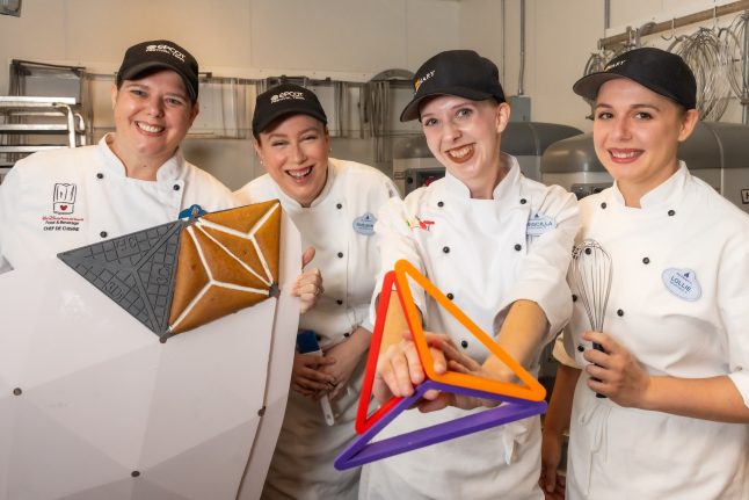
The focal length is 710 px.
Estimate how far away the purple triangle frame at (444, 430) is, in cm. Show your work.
Edge pixels: (333, 465), (546, 403)
Actual size ≈ 28.9 cm
Size in the image = √((546 - 333)² + (465 - 403)²) = 222 px
Distance = focal length · actual size / size in the image = 710 · 28.9 / 222 = 92.4 cm
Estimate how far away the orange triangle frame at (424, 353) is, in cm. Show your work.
Edge pixels: (360, 393), (545, 391)
Actual size ≈ 24.4 cm
Size in the image = √((545 - 360)² + (393 - 391)²) = 185 px
Distance = focal length · actual size / size in the image = 710 · 24.4 / 185 = 93.6 cm
